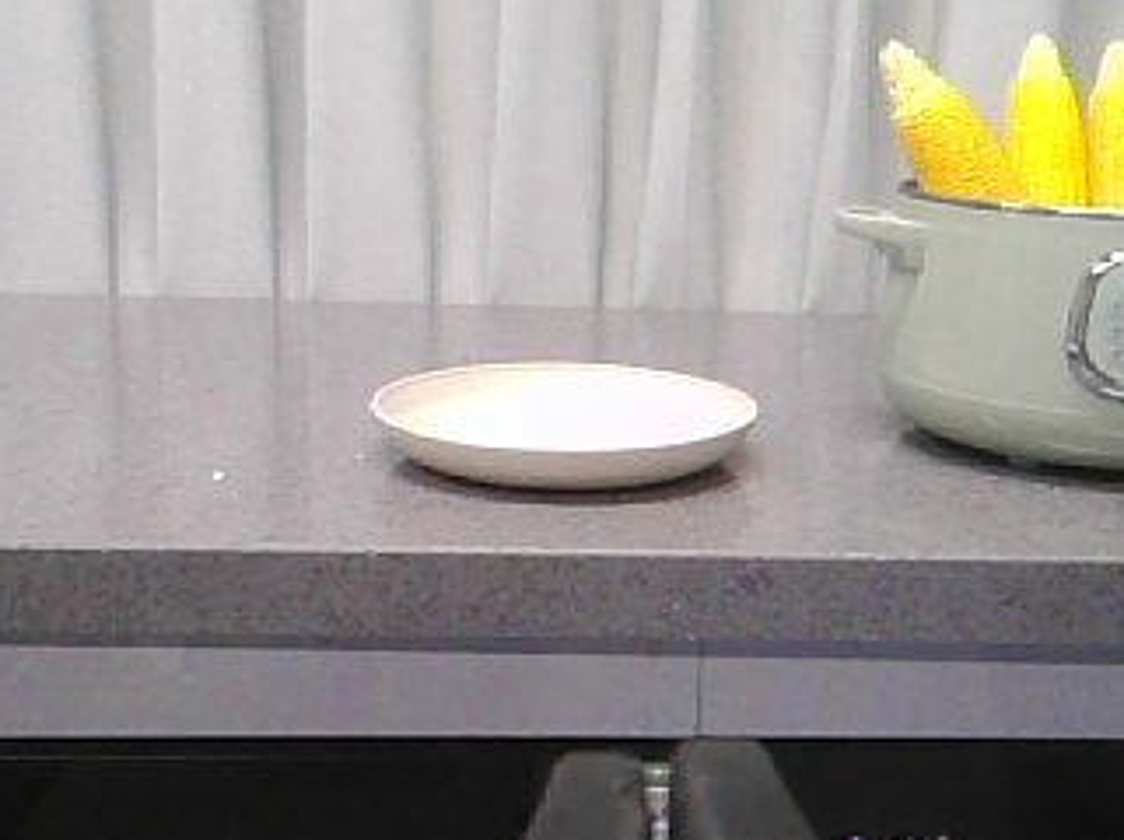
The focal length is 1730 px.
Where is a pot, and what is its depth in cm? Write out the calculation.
Pixel: (1122, 341)
Edge pixels: (1120, 211), (1120, 467)
Size in pixels = 467 − 211 = 256 px
Real size ≈ 12.2 cm
Distance from the camera = focal length × real size / size in pixels = 1730 × 12.2 / 256 = 82.4 cm
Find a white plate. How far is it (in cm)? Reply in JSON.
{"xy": [656, 446], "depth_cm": 79.5}
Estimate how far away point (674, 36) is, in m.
1.278
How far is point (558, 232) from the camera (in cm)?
132.7
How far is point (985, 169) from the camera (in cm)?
90.2
